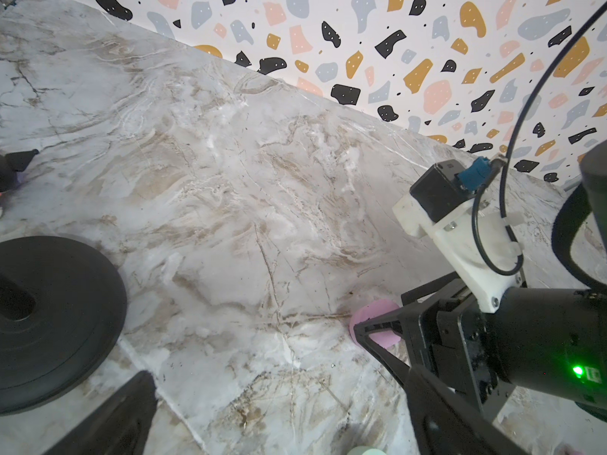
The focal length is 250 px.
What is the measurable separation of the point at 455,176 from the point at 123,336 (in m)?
0.27

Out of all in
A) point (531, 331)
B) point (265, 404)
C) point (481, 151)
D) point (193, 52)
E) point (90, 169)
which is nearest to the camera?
point (531, 331)

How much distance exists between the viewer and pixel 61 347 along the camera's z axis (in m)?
0.15

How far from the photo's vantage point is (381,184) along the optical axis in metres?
0.42

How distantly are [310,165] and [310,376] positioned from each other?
0.26 metres

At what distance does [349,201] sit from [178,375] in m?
0.28

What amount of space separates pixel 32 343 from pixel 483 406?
284mm

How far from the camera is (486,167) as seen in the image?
6.58 inches

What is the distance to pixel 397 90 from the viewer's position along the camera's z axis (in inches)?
20.41

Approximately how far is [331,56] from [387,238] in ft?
1.03

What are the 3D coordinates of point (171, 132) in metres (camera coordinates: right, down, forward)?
(-0.162, -0.108, 0.301)

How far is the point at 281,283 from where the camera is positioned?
26.0cm

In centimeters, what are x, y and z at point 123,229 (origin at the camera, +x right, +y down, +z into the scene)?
(-16.8, 0.2, 22.1)

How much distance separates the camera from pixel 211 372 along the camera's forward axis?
0.20m

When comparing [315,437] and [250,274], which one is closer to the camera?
[315,437]

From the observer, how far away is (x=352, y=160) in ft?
1.38

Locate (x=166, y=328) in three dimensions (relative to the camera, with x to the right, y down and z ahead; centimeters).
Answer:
(-11.4, 7.8, 19.7)

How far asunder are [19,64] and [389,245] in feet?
1.58

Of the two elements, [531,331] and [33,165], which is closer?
[531,331]

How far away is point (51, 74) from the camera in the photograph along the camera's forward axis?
0.27 m

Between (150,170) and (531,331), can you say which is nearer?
(531,331)

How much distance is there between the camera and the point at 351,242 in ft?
1.08

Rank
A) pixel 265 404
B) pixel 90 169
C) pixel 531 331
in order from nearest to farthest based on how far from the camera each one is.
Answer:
pixel 531 331 < pixel 265 404 < pixel 90 169
